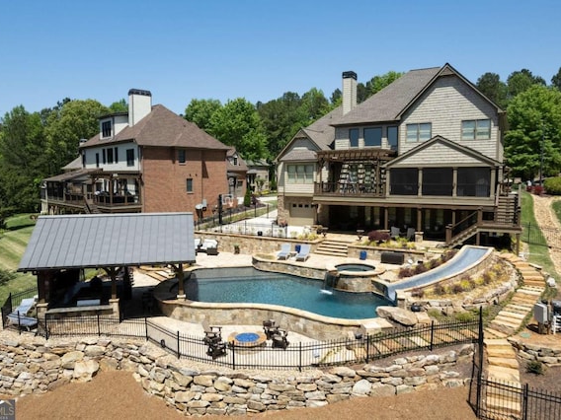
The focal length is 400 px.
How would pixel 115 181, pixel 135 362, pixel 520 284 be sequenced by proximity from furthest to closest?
pixel 115 181 > pixel 520 284 > pixel 135 362

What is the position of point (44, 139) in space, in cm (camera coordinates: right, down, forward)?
(-4182, -1253, 6962)

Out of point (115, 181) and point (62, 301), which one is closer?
point (62, 301)

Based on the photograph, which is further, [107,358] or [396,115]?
[396,115]

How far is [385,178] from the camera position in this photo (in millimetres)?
31584

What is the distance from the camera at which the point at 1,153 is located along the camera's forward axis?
243 ft

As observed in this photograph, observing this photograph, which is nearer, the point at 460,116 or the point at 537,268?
the point at 537,268

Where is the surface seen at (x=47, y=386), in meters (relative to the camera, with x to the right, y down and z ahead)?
(-9.54, 7.27, 16.09)

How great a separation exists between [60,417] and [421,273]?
1809 cm

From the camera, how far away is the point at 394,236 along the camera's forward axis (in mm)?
29839

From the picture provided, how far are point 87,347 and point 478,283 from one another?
18.5m

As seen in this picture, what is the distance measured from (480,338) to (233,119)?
6189cm

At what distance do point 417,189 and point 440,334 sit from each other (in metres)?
16.3

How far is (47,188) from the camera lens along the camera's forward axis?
1843 inches

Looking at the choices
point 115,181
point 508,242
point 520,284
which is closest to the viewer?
point 520,284

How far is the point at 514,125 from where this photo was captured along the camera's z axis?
1996 inches

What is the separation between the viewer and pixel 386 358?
557 inches

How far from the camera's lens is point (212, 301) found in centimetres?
2069

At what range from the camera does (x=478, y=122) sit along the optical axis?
95.0 ft

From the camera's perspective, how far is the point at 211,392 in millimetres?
14039

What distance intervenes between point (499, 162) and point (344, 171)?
39.1 feet

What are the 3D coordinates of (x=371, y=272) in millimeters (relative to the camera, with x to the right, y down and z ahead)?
(5168, 3556, 22745)

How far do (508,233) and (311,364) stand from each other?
18.2m
